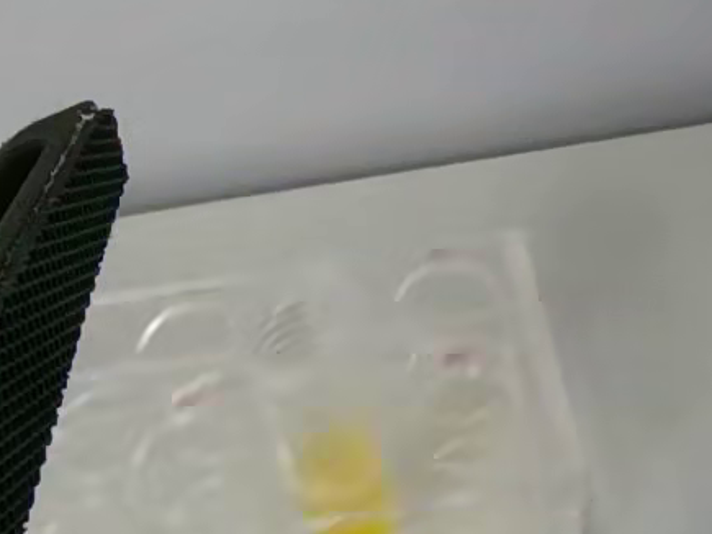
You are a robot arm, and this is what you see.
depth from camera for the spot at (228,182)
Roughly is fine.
around 17 inches
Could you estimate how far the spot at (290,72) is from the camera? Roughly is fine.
around 16 inches
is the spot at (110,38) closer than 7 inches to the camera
nope
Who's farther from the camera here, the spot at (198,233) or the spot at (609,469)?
the spot at (198,233)
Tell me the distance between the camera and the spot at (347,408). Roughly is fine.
around 13 inches
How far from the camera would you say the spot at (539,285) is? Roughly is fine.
around 15 inches
